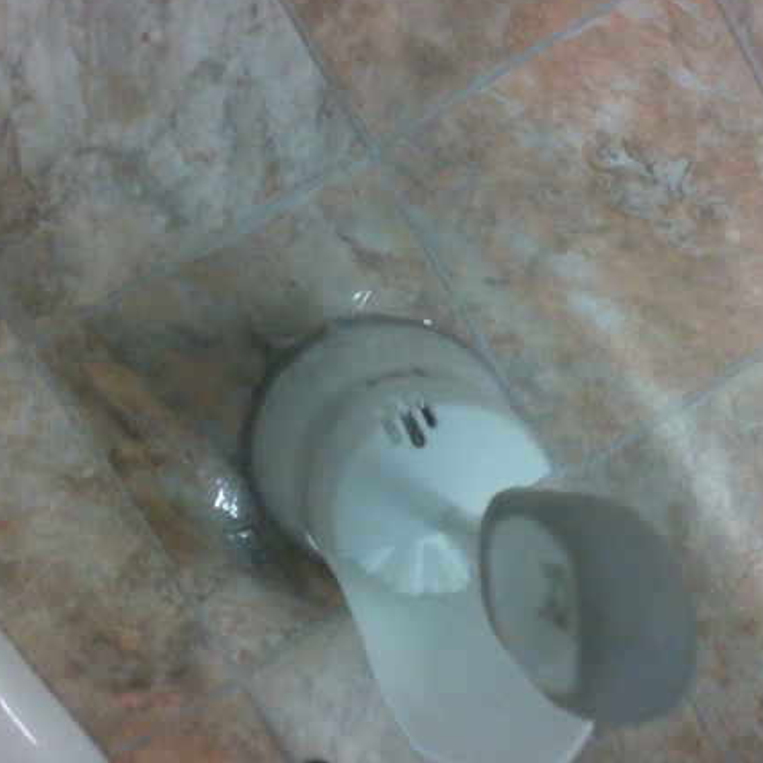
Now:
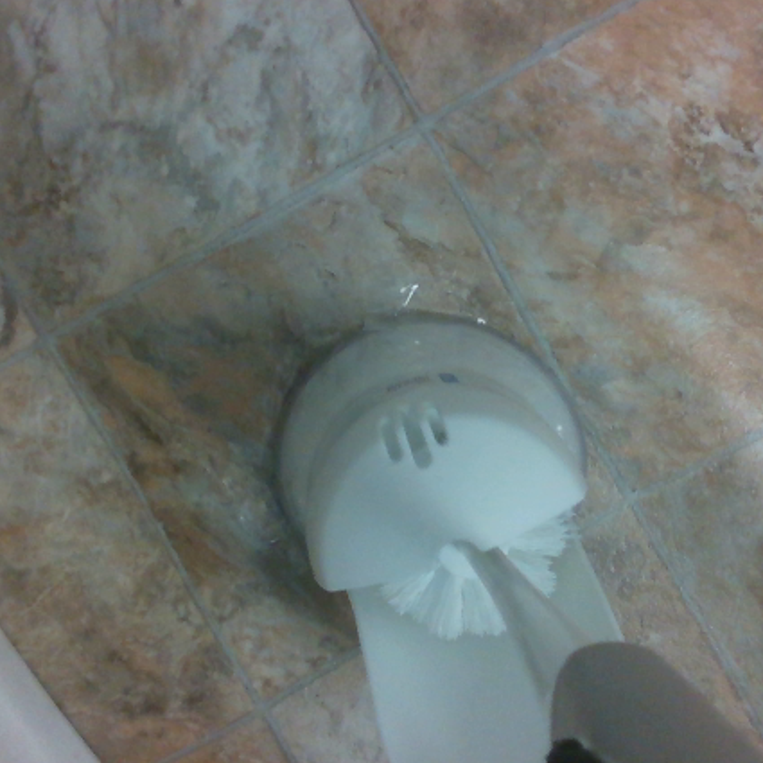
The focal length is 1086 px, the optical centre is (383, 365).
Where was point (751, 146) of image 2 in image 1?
[651, 168]
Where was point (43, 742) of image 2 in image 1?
[37, 721]
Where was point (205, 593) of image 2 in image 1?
[186, 574]
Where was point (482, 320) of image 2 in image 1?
[427, 321]
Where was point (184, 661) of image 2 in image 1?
[165, 639]
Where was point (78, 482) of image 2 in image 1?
[62, 477]
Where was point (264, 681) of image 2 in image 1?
[242, 652]
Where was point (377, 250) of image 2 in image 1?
[334, 260]
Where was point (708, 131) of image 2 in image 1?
[615, 156]
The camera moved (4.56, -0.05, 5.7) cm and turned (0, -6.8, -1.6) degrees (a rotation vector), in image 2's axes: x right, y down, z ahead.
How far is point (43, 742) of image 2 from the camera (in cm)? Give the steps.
Same point in image 1: (37, 721)
Lens distortion: small
Corrected for the turn = (37, 721) rotated by (0, 6.8, 1.6) degrees = (165, 702)
Shift in x = 165 - 43 = 122 px
Pixels from centre = 165 - 383 = -218 px
Depth = (focal length × move right - pixels from centre × move ahead) / shift = (1086 × 4.56 - (-218) × 5.7) / 122 = (4952.16 - (-1242.6)) / 122 = 6194.76 / 122 = 50.8 cm
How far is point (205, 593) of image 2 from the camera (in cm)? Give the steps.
Same point in image 1: (186, 574)
Lens distortion: small
Corrected for the turn = (186, 574) rotated by (0, 6.8, 1.6) degrees = (311, 567)
Shift in x = 311 - 205 = 106 px
Pixels from centre = 311 - 383 = -72 px
Depth = (focal length × move right - pixels from centre × move ahead) / shift = (1086 × 4.56 - (-72) × 5.7) / 106 = (4952.16 - (-410.4)) / 106 = 5362.56 / 106 = 50.6 cm
